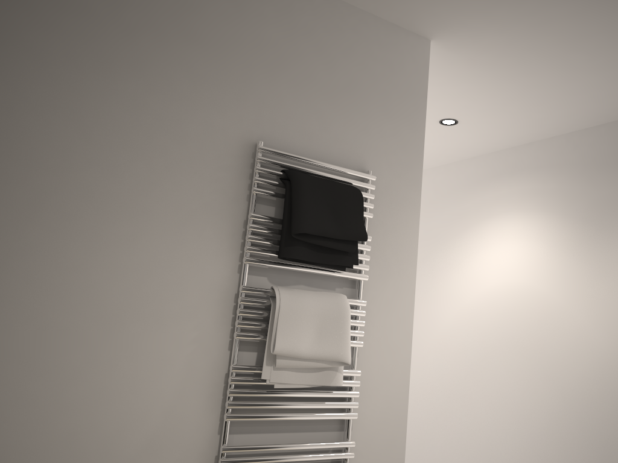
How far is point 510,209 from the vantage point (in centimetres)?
332

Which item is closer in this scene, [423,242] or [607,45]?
[607,45]

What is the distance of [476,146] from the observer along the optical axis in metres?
3.45

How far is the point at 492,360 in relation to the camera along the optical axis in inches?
128

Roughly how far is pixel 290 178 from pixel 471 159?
2.32 metres

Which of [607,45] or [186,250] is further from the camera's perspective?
[607,45]

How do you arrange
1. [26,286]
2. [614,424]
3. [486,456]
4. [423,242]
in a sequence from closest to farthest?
[26,286] < [614,424] < [486,456] < [423,242]

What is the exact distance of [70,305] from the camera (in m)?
1.42

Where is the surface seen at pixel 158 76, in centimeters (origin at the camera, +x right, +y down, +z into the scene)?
(-45, -41, 161)

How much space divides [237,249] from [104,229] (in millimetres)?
401

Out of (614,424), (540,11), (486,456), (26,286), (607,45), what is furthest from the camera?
(486,456)

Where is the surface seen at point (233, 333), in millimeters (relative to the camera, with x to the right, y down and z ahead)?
(-231, 366, 1643)

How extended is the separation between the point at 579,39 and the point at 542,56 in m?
0.18

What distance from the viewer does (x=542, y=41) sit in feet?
7.03

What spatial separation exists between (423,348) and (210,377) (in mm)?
2472

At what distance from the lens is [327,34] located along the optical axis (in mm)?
1948

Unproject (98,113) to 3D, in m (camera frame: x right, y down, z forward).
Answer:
(-0.59, -0.28, 1.51)

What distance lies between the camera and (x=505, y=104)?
2.77 meters

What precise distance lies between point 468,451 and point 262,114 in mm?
2590

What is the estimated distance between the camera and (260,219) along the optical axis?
168 cm

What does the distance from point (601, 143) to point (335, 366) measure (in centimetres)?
208

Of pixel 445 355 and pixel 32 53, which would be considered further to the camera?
pixel 445 355

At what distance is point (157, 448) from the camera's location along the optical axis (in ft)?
4.90
